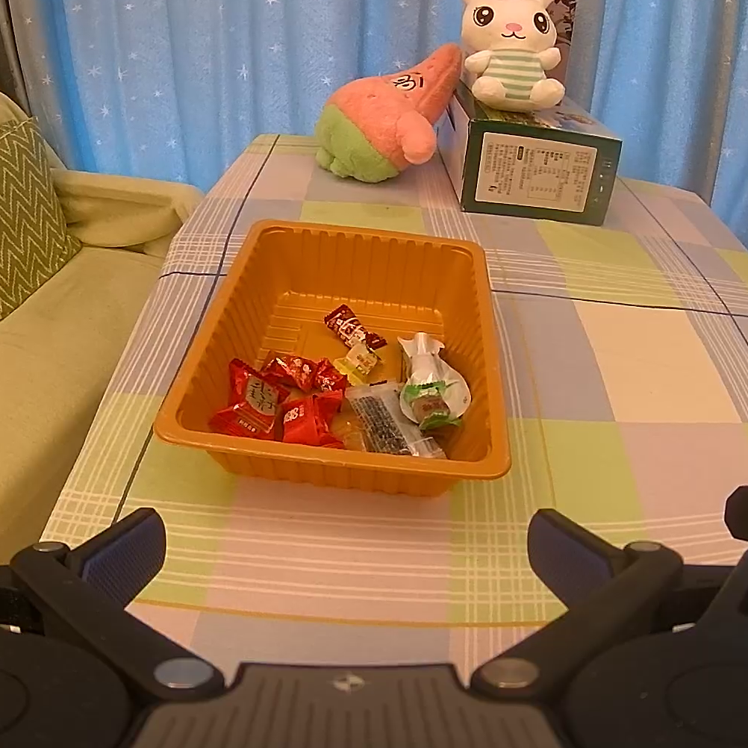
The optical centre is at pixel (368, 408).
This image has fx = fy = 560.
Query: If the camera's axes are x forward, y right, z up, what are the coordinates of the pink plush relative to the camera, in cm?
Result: (67.0, 3.7, 32.9)
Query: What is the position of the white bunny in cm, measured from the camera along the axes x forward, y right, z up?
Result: (56.5, 19.7, 42.1)
